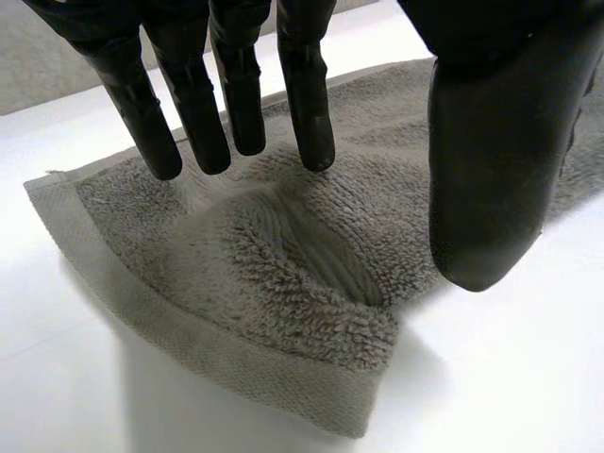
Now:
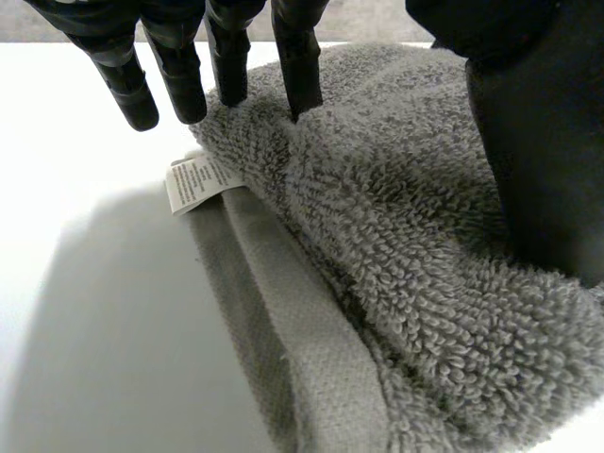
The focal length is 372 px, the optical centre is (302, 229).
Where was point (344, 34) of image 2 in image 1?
out of view
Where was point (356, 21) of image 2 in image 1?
out of view
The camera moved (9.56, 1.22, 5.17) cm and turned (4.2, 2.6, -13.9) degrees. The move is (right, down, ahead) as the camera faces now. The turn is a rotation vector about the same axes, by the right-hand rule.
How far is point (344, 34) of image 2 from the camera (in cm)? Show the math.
In image 1: out of view, so can't triangulate
Depth ≈ 71.4 cm
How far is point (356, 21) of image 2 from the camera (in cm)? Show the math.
In image 1: out of view, so can't triangulate
Depth ≈ 71.0 cm
